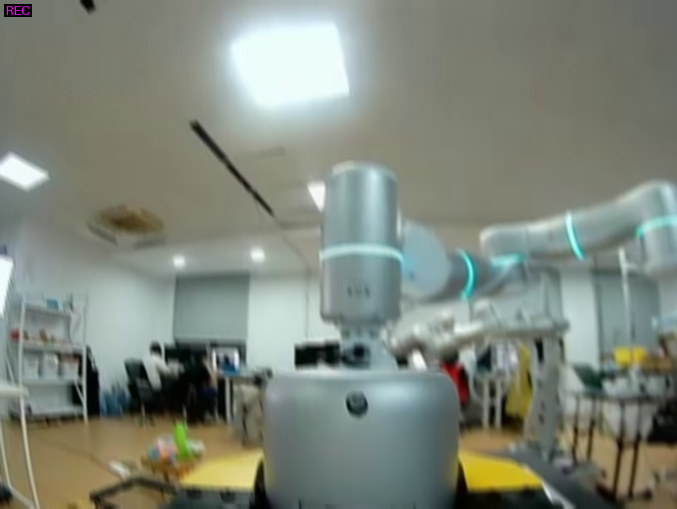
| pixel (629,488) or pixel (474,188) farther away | pixel (474,188) |
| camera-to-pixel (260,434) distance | 337 cm |
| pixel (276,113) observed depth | 235 cm |
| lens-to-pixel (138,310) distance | 500 cm |
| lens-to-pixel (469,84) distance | 198 cm |
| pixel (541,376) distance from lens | 194 cm |
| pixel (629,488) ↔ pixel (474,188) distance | 294 cm |
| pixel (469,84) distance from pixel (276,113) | 131 cm |
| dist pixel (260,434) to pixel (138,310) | 309 cm |
